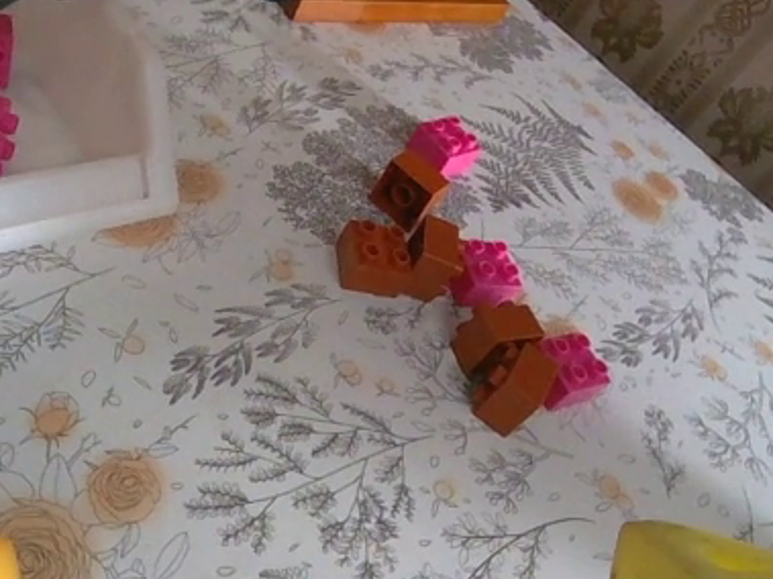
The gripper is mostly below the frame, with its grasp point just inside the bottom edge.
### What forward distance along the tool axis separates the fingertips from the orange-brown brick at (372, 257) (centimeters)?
Looks like 28.6 centimeters.

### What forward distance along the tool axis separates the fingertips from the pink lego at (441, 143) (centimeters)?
Looks like 40.0 centimeters.

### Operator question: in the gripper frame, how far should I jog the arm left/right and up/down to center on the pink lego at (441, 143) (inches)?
The alignment correction needed for the pink lego at (441, 143) in the tool frame is 3.2 inches to the right and 2.6 inches down.

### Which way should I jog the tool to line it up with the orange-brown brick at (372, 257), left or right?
Right, that's it.

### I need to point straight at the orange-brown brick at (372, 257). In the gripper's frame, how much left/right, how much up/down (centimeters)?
Aligning the claw with the orange-brown brick at (372, 257) in the end effector's frame takes 3.2 centimeters to the right and 8.9 centimeters down.

